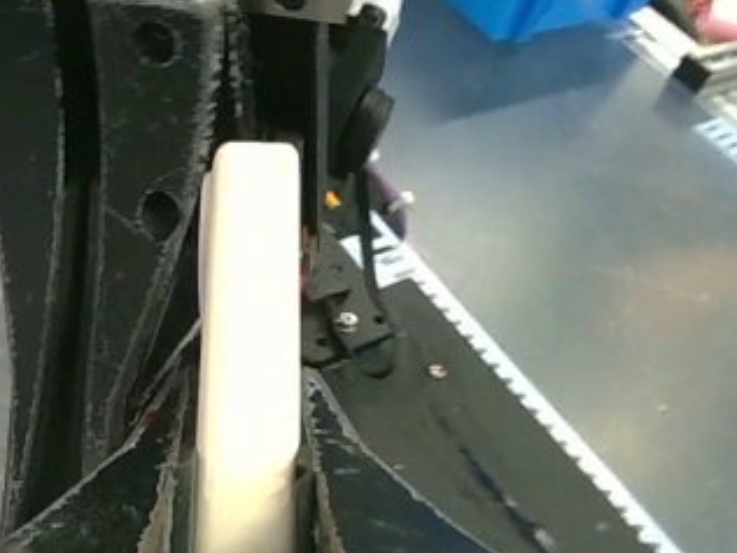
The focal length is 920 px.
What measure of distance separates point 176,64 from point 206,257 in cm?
4.9

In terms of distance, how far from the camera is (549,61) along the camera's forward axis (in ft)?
2.550

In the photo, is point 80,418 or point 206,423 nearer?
point 206,423

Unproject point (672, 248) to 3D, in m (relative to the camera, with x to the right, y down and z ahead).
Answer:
(0.205, -0.019, 0.648)

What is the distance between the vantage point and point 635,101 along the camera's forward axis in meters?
0.776

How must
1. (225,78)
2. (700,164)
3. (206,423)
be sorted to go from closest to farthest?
1. (206,423)
2. (225,78)
3. (700,164)

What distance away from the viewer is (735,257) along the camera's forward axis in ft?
2.179

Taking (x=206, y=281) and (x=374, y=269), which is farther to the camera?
(x=374, y=269)

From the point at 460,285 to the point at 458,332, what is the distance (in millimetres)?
41

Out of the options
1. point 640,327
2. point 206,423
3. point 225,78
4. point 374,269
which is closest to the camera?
point 206,423

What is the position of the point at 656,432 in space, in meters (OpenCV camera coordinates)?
(0.156, 0.086, 0.523)

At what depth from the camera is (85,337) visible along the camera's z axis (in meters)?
0.173

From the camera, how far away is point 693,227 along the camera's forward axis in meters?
0.673

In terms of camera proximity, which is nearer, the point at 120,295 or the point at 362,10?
the point at 120,295

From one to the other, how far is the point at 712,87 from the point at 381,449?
519 mm

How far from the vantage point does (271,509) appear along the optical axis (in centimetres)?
9.8

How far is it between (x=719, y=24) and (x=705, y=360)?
1982 mm

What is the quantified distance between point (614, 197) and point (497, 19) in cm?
19.0

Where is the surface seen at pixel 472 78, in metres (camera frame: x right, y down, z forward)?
(0.079, -0.154, 0.723)

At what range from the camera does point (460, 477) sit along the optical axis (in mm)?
457

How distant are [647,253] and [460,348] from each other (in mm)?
188

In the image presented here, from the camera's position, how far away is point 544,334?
547 millimetres

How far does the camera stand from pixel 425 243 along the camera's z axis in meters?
0.572
